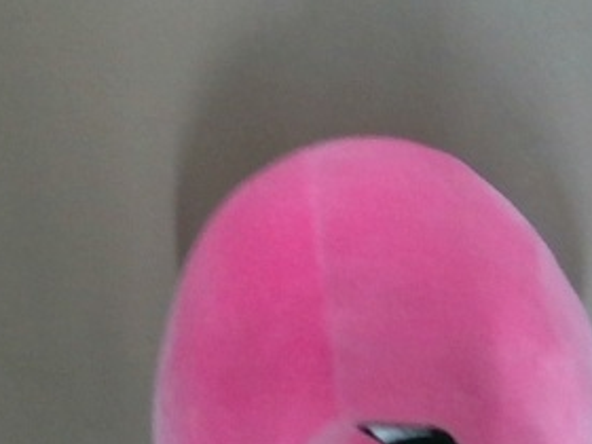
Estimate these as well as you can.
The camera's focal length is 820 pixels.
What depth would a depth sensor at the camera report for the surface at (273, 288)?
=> 21.5 centimeters
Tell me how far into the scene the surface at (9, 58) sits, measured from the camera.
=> 30.6 centimeters
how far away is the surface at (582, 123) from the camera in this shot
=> 28.2 centimeters
